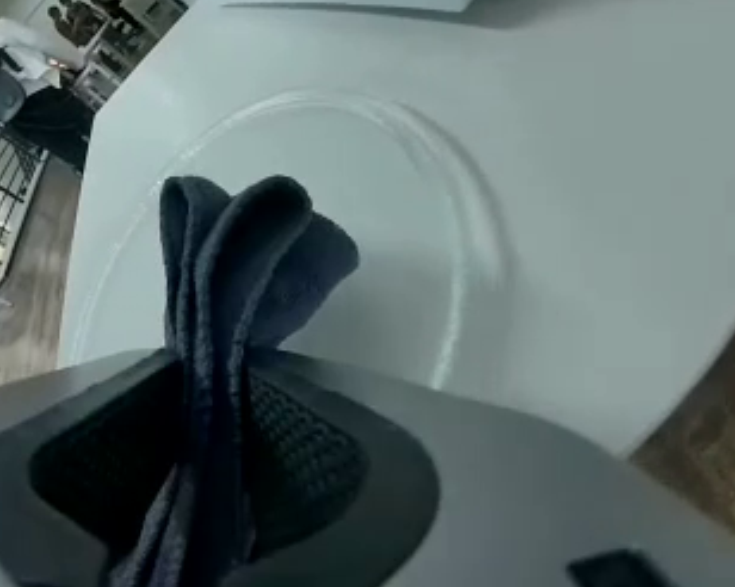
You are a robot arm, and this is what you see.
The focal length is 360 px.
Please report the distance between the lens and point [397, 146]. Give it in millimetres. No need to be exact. 161 millimeters
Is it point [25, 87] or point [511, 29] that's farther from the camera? point [25, 87]
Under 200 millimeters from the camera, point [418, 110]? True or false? true
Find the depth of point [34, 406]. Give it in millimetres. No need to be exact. 56 millimeters
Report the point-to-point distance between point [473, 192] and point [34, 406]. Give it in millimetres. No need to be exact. 147 millimeters
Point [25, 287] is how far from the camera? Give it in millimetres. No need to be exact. 2178 millimeters
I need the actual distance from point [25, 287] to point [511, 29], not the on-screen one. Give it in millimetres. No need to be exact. 3501 millimeters
